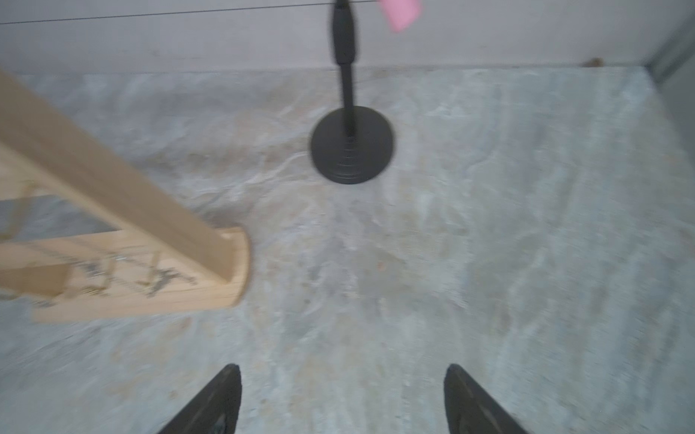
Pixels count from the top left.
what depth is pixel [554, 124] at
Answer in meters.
Pixel [554, 124] appears at a camera distance of 0.347 m.
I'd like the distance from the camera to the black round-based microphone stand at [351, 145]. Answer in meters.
The black round-based microphone stand at [351, 145] is at a depth of 0.342 m.
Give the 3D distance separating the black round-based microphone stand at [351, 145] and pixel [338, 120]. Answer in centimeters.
Going straight from the black round-based microphone stand at [351, 145] to pixel [338, 120] covers 4.8 cm.
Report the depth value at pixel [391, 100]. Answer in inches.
The estimated depth of pixel [391, 100] from the camera is 15.5 in.
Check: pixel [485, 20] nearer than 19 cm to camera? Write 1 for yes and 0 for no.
0
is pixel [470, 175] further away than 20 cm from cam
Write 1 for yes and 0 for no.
1
